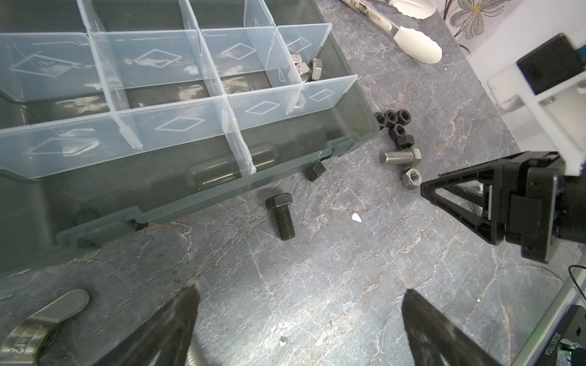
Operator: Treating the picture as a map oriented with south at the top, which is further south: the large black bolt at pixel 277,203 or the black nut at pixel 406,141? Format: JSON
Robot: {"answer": "the black nut"}
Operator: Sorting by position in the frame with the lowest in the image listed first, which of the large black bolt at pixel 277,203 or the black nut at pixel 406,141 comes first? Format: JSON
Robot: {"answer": "the large black bolt"}
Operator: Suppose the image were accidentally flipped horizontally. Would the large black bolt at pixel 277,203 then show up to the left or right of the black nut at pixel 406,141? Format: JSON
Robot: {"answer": "right"}
